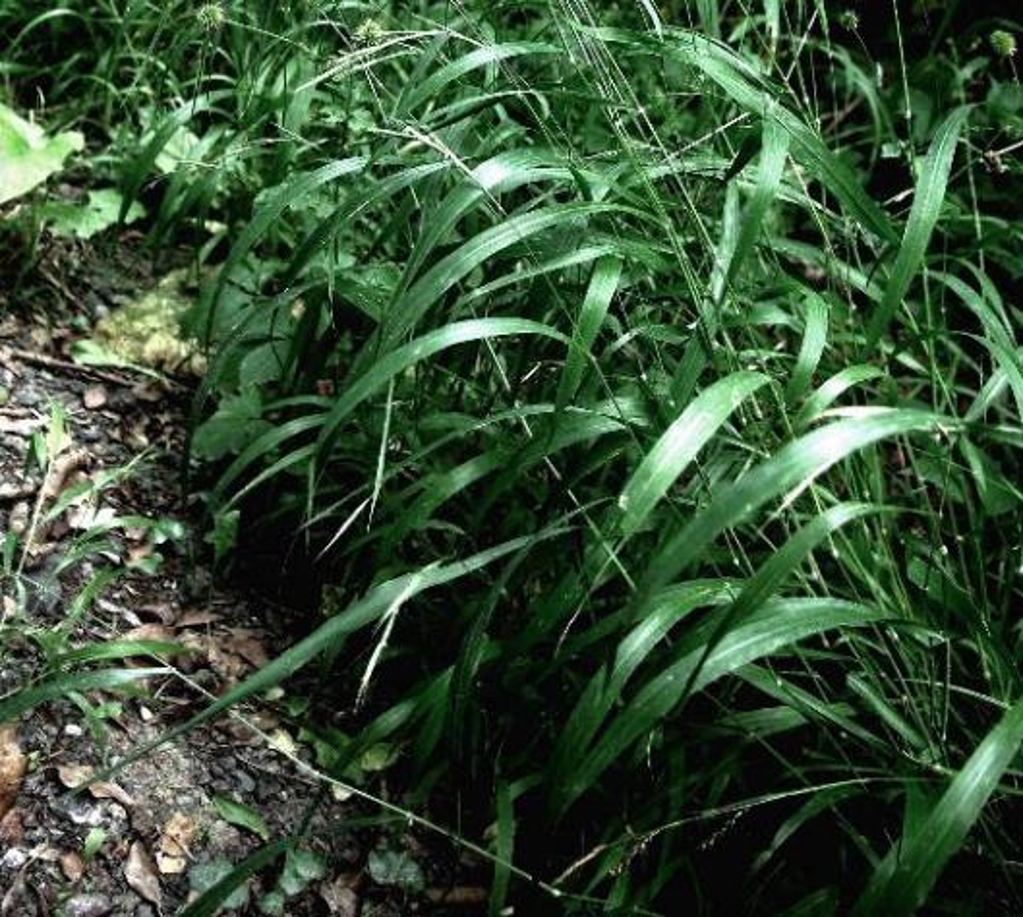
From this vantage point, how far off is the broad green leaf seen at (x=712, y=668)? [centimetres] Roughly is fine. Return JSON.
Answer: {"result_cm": 90}
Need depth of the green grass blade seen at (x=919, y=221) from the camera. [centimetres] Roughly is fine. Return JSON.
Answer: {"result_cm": 96}
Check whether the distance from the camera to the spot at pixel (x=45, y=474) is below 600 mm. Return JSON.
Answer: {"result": false}
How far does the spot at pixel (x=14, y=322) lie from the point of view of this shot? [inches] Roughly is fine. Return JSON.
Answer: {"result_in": 55}
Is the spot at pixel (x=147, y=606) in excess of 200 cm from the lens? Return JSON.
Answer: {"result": false}
